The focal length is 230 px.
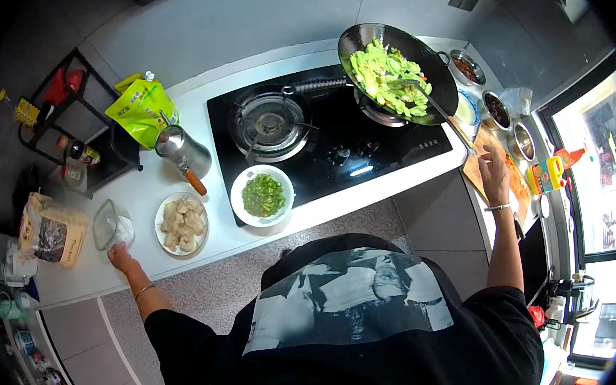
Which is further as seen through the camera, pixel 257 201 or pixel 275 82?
pixel 275 82

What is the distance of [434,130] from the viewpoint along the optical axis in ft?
2.327

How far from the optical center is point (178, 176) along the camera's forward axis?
0.572 meters

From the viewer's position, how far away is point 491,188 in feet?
1.100

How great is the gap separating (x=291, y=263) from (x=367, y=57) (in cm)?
61.9

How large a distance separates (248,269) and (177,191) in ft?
2.994

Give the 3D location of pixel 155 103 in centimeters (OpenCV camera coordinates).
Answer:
(-42.6, -25.5, 48.7)

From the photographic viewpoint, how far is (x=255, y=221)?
0.527 meters

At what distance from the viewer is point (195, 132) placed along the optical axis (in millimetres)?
650

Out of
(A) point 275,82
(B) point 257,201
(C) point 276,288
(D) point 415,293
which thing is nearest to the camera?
(D) point 415,293

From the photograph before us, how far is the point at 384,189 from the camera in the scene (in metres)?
0.630

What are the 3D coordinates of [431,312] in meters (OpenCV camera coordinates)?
(0.128, 0.123, 0.181)

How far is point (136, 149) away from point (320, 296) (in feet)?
2.371

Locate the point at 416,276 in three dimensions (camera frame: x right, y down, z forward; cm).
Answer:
(13.0, 10.0, 23.4)

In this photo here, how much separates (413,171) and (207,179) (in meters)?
0.616

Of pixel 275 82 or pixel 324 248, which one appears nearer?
pixel 324 248

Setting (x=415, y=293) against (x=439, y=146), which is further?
(x=439, y=146)

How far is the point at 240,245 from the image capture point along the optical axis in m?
0.570

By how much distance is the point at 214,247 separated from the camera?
21.82 inches

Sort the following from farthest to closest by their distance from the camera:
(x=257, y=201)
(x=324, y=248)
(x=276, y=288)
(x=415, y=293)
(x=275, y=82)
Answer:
(x=275, y=82) > (x=257, y=201) > (x=324, y=248) > (x=276, y=288) > (x=415, y=293)

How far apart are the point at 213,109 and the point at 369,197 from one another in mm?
564

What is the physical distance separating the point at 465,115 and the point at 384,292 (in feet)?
2.747

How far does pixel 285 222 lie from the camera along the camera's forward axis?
0.585m
